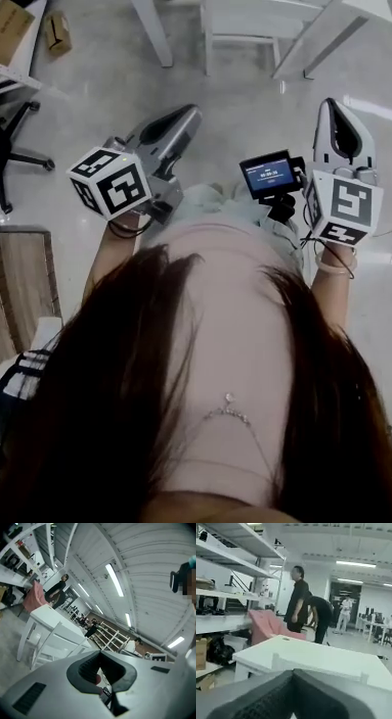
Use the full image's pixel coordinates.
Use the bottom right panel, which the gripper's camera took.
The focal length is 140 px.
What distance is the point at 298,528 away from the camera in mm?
3077

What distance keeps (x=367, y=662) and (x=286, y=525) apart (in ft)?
11.826

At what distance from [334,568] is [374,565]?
149.9cm

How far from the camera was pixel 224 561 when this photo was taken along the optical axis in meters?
1.778

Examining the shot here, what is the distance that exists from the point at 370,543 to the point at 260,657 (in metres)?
4.018

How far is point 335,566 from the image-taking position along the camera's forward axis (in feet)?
16.308

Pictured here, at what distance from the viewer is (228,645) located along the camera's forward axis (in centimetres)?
175.1

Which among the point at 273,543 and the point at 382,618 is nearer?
the point at 273,543

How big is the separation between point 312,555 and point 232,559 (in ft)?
13.579

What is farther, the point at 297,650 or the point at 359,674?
the point at 297,650

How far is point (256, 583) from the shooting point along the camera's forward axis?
2.893 meters

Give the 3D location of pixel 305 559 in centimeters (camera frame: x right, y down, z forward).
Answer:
(43.2, -224.6, 497.0)

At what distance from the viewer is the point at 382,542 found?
299.1 cm

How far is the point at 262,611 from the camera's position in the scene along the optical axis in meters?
2.104

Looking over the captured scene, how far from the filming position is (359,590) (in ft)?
17.527

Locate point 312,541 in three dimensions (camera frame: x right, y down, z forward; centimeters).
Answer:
(55.8, -236.7, 388.1)

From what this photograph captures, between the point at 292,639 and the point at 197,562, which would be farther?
the point at 197,562
